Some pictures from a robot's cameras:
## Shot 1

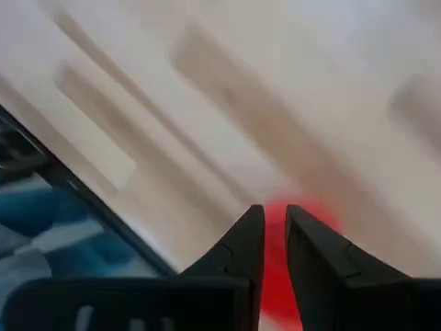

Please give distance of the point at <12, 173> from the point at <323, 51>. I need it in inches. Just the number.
10
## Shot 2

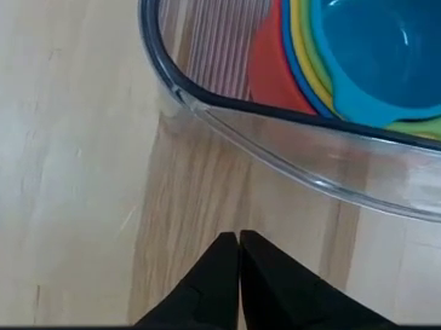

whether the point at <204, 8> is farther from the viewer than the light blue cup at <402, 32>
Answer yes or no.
Yes
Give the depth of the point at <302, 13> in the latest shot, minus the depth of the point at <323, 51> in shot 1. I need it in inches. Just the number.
-3
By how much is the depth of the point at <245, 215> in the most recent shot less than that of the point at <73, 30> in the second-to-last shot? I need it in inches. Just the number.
3
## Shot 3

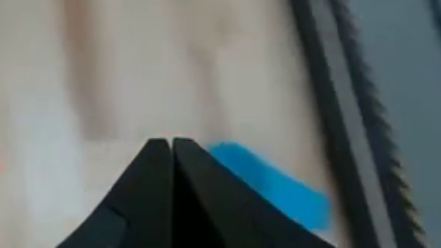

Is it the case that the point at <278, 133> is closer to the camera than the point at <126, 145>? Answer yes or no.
No
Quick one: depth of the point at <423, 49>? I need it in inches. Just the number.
69
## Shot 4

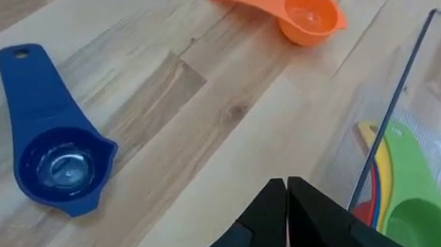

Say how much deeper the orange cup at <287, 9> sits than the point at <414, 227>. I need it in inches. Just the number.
4
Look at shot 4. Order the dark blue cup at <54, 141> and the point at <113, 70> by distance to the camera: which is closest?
dark blue cup at <54, 141>
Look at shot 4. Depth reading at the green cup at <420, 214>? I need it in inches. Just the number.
10
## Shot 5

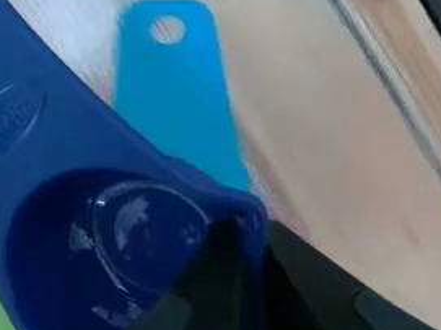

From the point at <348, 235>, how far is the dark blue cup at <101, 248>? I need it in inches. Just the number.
5
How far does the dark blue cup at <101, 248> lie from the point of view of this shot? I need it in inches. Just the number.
5
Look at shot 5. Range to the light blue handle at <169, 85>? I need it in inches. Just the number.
8
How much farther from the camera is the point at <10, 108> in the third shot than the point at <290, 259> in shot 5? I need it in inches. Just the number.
11
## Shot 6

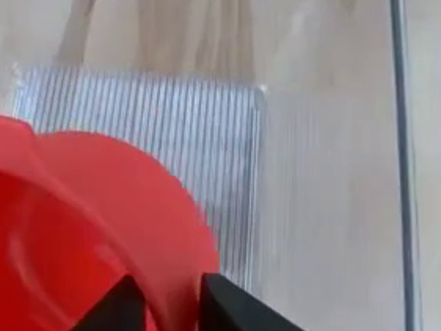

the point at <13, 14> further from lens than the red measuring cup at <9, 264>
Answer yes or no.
Yes
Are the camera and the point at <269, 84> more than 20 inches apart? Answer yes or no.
No
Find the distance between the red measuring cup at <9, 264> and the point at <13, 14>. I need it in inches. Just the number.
7
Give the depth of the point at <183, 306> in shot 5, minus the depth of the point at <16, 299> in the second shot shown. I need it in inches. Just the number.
-3
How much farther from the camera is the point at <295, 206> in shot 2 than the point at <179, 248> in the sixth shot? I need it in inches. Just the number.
3
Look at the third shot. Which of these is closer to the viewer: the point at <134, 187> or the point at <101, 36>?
point at <134, 187>
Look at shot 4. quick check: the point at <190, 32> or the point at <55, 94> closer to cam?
point at <55, 94>
